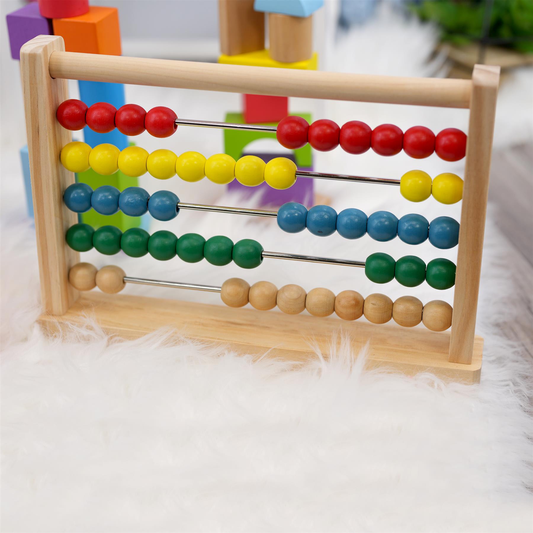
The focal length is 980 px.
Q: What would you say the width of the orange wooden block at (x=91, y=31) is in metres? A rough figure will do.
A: around 0.03 m
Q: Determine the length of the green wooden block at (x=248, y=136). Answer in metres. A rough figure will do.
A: around 0.06 m
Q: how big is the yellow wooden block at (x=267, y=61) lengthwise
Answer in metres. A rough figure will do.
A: around 0.06 m
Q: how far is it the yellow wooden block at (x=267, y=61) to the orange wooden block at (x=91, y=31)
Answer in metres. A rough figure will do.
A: around 0.12 m
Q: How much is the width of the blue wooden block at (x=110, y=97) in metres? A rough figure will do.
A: around 0.03 m
